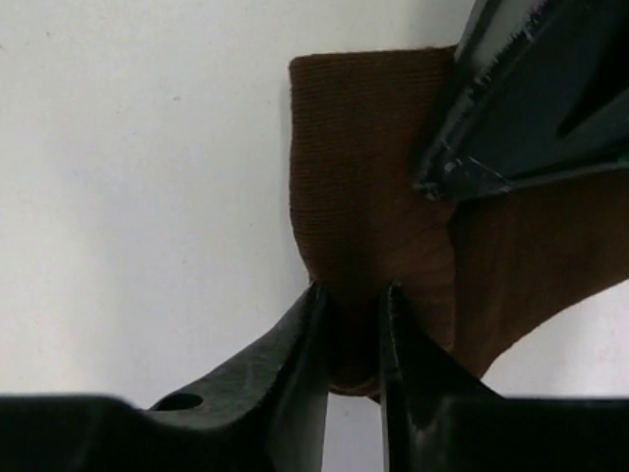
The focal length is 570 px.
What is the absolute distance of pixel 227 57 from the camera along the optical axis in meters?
0.145

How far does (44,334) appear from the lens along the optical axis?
17.4 cm

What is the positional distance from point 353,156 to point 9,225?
97 mm

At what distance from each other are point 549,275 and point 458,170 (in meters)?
0.054

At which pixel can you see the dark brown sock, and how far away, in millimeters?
(371,156), 135 millimeters

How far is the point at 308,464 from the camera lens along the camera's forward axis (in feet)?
0.335

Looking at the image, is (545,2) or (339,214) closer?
(545,2)

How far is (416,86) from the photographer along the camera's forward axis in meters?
0.132

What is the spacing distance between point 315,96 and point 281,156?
0.084 feet

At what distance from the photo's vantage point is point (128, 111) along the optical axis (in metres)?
0.150

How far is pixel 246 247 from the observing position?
16.3cm

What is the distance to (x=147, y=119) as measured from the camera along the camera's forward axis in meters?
0.151

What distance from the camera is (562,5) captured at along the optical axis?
83 millimetres

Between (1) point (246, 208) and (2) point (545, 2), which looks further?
(1) point (246, 208)

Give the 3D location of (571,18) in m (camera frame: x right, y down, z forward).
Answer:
(0.041, -0.035, 0.087)

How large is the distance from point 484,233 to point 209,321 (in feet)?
0.273

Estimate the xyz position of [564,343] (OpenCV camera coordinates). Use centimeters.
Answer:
(7.9, 3.4, 17.3)

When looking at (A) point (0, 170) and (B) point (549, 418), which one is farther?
(A) point (0, 170)
